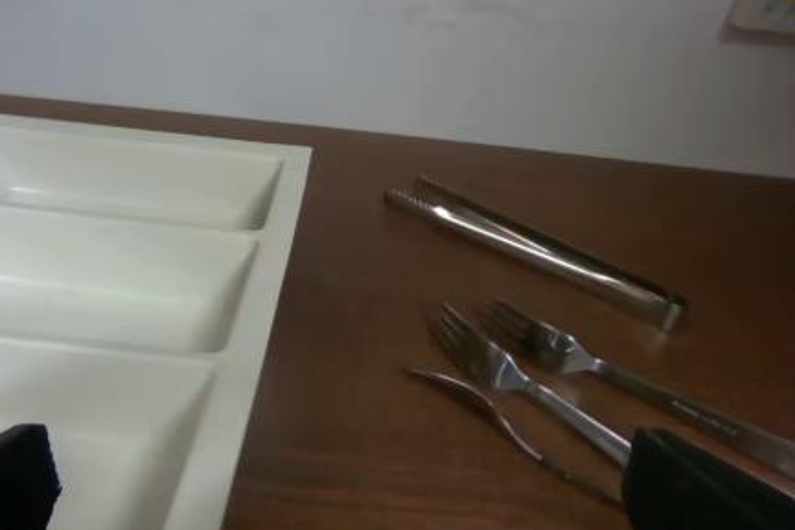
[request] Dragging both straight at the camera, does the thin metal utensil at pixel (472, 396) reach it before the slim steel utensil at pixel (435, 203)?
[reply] yes
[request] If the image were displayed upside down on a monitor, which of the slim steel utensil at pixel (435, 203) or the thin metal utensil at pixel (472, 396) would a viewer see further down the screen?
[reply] the slim steel utensil
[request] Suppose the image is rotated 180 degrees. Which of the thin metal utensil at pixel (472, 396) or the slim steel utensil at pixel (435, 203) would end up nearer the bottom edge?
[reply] the slim steel utensil
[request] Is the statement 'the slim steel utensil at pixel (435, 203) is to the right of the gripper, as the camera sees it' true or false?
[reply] true
